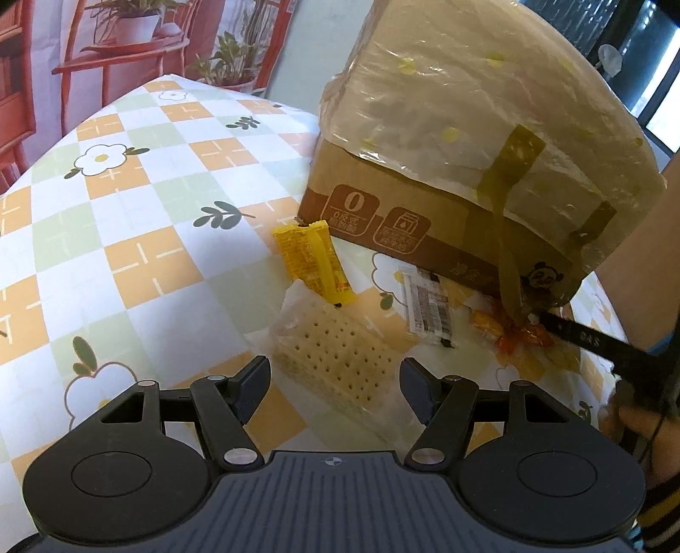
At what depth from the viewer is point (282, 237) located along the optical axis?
0.715ft

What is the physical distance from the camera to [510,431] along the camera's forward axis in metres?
0.06

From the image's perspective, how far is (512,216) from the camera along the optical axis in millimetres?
213

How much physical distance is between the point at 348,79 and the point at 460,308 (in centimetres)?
20.4

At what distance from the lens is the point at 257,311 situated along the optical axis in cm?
19.4

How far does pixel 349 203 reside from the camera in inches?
8.99

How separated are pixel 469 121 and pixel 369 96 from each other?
0.06 metres

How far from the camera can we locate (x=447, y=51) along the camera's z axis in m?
0.13

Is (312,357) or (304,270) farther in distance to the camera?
(304,270)

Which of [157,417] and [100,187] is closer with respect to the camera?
[157,417]

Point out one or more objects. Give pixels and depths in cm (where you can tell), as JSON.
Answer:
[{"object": "plastic-covered cardboard box", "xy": [404, 220], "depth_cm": 23.6}, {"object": "clear-wrapped cracker pack", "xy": [340, 362]}, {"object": "checkered flower cloth", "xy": [128, 255], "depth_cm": 17.8}, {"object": "yellow packet", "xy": [315, 263], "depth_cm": 21.9}, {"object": "barcode-labelled packet", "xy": [427, 308], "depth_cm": 24.9}]

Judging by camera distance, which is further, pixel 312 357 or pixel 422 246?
pixel 422 246

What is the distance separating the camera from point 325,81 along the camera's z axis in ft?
4.40

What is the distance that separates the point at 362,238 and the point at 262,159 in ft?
0.45

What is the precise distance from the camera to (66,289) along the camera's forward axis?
144 mm

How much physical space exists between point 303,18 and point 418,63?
1490 mm

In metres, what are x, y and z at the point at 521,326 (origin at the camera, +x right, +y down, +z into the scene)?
(0.166, 0.034, 0.252)

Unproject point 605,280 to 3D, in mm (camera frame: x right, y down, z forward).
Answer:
(621, -22, 540)
